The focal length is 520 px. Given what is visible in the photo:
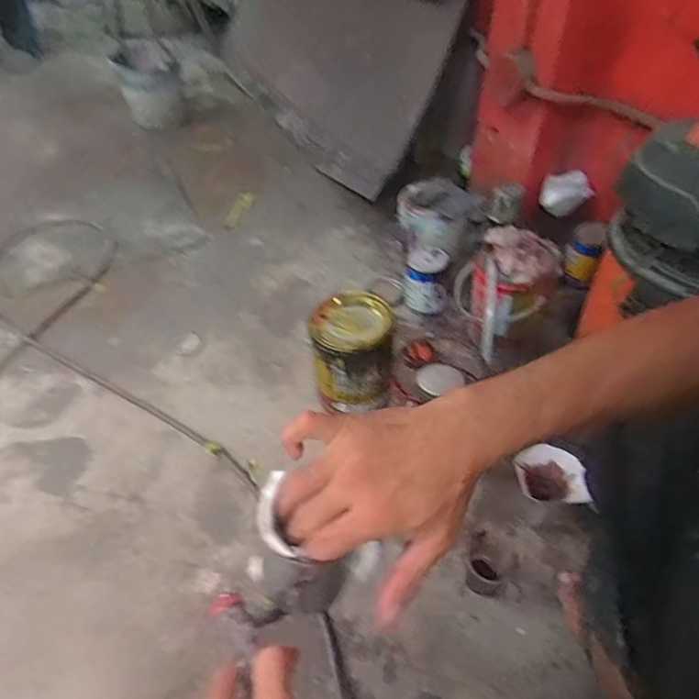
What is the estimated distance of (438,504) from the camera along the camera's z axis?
349 mm

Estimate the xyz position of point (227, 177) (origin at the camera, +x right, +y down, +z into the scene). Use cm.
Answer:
(-43.6, -61.7, 185.5)

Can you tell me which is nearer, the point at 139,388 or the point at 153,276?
the point at 139,388

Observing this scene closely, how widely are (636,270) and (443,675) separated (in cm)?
70.4

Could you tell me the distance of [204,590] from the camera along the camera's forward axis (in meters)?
0.839

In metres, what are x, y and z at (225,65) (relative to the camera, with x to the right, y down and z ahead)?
(-0.591, -1.349, 2.455)

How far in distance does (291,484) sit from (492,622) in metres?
0.607

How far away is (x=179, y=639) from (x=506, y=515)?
57.5 centimetres

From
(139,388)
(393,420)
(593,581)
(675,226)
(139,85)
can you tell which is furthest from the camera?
(139,85)

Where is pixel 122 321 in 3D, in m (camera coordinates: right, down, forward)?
(-0.562, -0.069, 1.279)

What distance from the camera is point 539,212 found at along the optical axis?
4.488 ft

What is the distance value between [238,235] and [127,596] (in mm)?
987

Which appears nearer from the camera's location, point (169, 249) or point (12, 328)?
point (12, 328)

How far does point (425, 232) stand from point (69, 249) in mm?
1026

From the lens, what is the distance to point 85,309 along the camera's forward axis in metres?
1.302

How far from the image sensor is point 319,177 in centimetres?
177.8

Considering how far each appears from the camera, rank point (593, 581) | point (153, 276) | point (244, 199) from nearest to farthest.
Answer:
point (593, 581), point (153, 276), point (244, 199)

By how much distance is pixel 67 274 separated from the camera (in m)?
1.429

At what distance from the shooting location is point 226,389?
44.16 inches

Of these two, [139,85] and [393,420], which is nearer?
[393,420]

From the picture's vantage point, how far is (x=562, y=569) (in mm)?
865

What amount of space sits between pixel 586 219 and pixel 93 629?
1.362 m

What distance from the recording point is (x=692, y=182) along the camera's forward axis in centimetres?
77.8
